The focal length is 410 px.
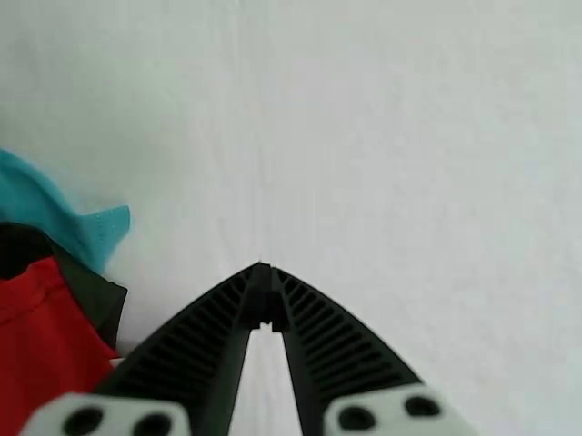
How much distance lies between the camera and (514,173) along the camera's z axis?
20.5 cm

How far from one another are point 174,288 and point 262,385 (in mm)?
75

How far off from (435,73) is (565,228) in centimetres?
10.2

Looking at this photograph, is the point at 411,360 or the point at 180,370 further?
the point at 411,360

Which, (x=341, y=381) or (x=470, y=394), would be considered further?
(x=470, y=394)

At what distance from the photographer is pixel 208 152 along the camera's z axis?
21.5 centimetres

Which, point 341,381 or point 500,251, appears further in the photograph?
point 500,251

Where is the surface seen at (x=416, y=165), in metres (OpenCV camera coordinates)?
(0.063, -0.027, 0.208)

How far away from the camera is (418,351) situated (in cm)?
22.3

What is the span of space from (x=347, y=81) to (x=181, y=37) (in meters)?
0.087

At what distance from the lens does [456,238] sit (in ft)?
0.695

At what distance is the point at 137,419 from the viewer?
0.071 metres

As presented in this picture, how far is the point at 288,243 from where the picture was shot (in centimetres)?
22.0

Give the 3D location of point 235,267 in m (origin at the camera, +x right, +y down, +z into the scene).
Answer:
(-0.030, 0.027, 0.224)

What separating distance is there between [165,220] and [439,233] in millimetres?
146

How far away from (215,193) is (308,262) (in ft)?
0.204

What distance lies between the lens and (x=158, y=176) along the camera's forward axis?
22.0 cm

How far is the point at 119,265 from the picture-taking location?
0.230 meters

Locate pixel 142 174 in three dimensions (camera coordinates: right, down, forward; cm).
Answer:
(-7.9, -2.3, 22.0)

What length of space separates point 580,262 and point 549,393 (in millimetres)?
73

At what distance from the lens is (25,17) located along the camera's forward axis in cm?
21.3
